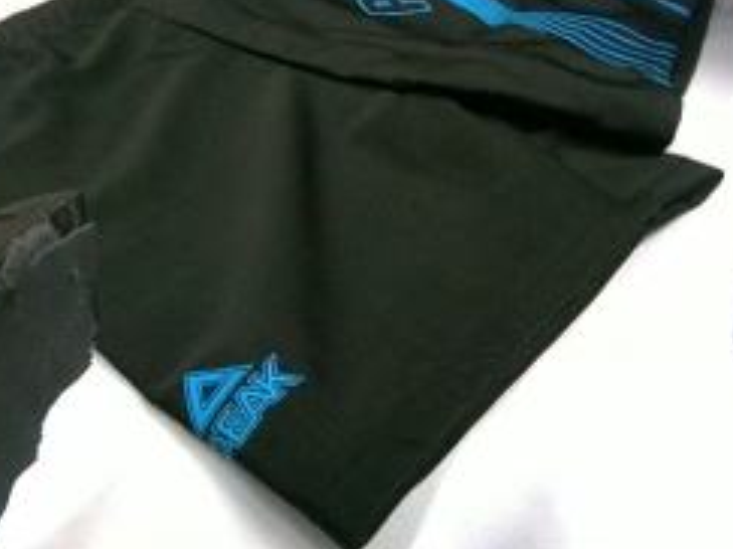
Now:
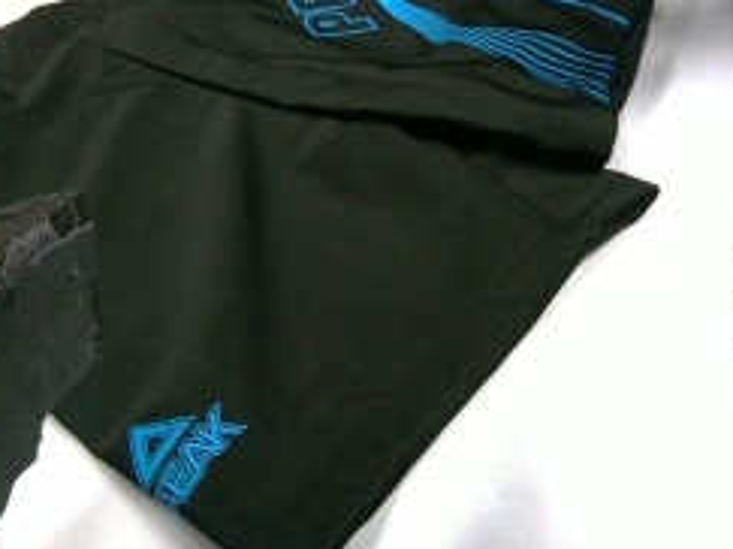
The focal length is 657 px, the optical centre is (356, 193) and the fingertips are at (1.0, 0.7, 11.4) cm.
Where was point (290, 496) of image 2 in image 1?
[348, 447]
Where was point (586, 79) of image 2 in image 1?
[645, 65]
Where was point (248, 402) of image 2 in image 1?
[304, 356]
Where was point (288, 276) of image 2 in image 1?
[343, 239]
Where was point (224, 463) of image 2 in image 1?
[281, 411]
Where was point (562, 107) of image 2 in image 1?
[624, 88]
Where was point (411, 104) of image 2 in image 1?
[470, 78]
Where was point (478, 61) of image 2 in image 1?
[537, 42]
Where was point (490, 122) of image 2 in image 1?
[549, 99]
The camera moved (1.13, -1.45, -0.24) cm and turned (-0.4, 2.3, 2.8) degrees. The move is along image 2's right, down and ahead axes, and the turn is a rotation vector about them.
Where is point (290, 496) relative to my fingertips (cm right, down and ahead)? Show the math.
Same point in image 1: (348, 447)
Lens distortion: small
With the camera's turn undone = (348, 447) rotated by (0.4, -2.3, -2.8) degrees = (334, 443)
Shift in y = 443 − 496 = -53 px
Pixels from centre = 443 − 193 = 250 px
Depth = (focal length × move down − pixels from centre × move ahead) ÷ shift = (657 × (-1.45) − 250 × (-0.24)) ÷ (-53) = (-952.65 − (-60)) ÷ (-53) = -892.65 ÷ (-53) = 16.8 cm
Right of the camera = (x − centre x) × depth ÷ focal length = (290 − 356) × 16.8 ÷ 657 = -1.7 cm
Down from the camera = (y − centre y) × depth ÷ focal length = (496 − 193) × 16.8 ÷ 657 = 7.7 cm
Offset = (right, down, depth) − fingertips = (-1.7, 7.7, 16.8) − (1.0, 0.7, 11.4) = (-2.7, 7.0, 5.4) cm
Is that point where the fingertips would close? no
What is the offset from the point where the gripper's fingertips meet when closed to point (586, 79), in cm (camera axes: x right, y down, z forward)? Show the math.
Same point in image 1: (645, 65)
Lens distortion: small
With the camera's turn undone = (645, 65) rotated by (0.4, -2.3, -2.8) degrees = (608, 49)
Shift in y = 49 − 79 = -30 px
Pixels from centre = 49 − 193 = -144 px
Depth = (focal length × move down − pixels from centre × move ahead) ÷ shift = (657 × (-1.45) − (-144) × (-0.24)) ÷ (-30) = (-952.65 − 34.56) ÷ (-30) = -987.21 ÷ (-30) = 32.9 cm
Right of the camera = (x − centre x) × depth ÷ focal length = (586 − 356) × 32.9 ÷ 657 = 11.5 cm
Down from the camera = (y − centre y) × depth ÷ focal length = (79 − 193) × 32.9 ÷ 657 = -5.7 cm
Offset = (right, down, depth) − fingertips = (11.5, -5.7, 32.9) − (1.0, 0.7, 11.4) = (10.5, -6.4, 21.5) cm
Is that point where the fingertips would close? no
